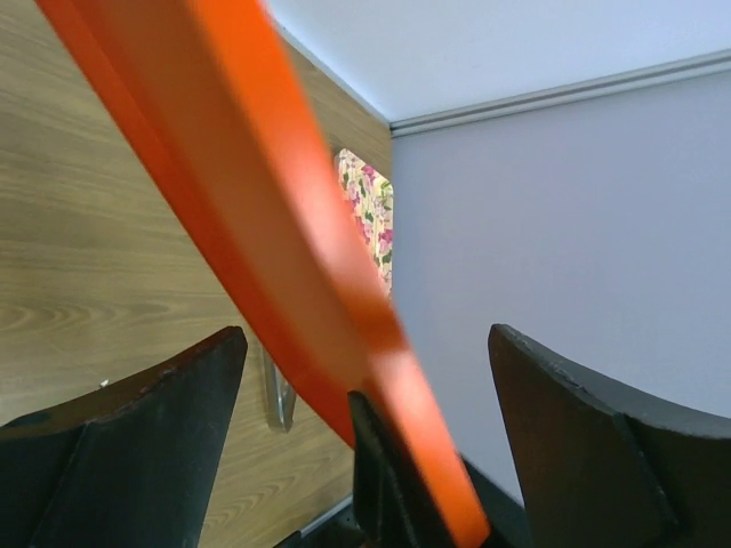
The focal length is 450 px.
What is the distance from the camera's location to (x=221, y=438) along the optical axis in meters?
0.12

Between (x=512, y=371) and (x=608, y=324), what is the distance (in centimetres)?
78.8

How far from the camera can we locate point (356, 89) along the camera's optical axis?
83.2cm

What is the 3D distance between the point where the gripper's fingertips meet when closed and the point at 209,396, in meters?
0.06

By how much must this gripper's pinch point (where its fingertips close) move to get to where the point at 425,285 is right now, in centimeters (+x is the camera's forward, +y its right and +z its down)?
(81.5, 12.3, 0.1)

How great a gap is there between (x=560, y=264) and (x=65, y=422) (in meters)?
0.88

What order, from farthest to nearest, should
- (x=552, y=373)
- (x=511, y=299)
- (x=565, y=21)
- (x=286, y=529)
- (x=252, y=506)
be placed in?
1. (x=511, y=299)
2. (x=565, y=21)
3. (x=286, y=529)
4. (x=252, y=506)
5. (x=552, y=373)

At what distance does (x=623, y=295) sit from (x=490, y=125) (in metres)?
0.42

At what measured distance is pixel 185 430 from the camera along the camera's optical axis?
0.10 metres

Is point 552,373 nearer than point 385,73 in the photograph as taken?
Yes

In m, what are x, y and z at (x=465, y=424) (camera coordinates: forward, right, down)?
(0.908, 0.196, 0.299)

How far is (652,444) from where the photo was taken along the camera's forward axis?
61 mm

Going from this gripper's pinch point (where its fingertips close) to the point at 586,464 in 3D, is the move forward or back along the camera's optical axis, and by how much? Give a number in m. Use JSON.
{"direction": "back", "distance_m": 0.069}

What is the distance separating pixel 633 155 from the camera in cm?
80.4

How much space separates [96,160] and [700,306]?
878 mm

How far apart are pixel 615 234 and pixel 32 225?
0.85 meters

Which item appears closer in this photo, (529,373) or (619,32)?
(529,373)

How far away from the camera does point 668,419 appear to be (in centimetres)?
6.6

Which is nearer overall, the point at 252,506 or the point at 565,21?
the point at 252,506

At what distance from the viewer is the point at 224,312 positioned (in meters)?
0.52

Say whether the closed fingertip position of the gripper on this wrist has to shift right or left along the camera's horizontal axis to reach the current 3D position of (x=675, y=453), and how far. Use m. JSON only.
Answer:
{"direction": "right", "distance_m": 0.041}

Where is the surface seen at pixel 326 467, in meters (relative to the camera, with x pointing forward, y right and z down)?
(0.698, -0.068, 0.298)

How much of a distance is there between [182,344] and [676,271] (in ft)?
2.57

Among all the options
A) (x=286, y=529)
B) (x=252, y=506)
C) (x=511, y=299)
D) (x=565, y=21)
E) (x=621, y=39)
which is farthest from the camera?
(x=511, y=299)

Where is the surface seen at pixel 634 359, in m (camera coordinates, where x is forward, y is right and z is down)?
(0.776, 0.465, 0.143)

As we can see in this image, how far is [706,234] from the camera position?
2.434 feet

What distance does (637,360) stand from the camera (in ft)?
2.54
